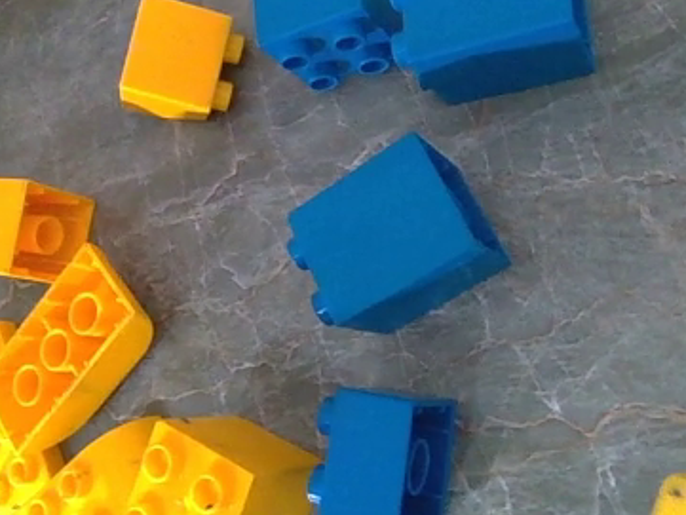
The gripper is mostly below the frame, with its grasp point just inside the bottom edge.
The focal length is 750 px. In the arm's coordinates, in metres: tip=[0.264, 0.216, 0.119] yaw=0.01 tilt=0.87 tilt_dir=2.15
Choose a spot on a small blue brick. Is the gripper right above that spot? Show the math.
Small blue brick: pixel (382, 468)
Going straight down, the gripper lands at: (510, 465)
Gap right in the picture ~ -0.019 m
Gap up in the picture ~ 0.001 m
Picture right, in the arm's axes = (cos(yaw), sin(yaw)) = (cos(0.01), sin(0.01)) = (1.000, 0.010)
Picture up, in the arm's axes = (-sin(yaw), cos(yaw)) = (-0.010, 1.000)
Move = gap right * picture right + gap up * picture up = -0.019 * (1.000, 0.010) + 0.001 * (-0.010, 1.000) = (-0.019, 0.001) m
New position = tip + move = (0.264, 0.216) + (-0.019, 0.001) = (0.245, 0.217) m
Length of the move = sqrt((-0.019)**2 + 0.001**2) = 0.019 m
Lined up (within 0.02 m)? 0.019 < 0.02, so yes
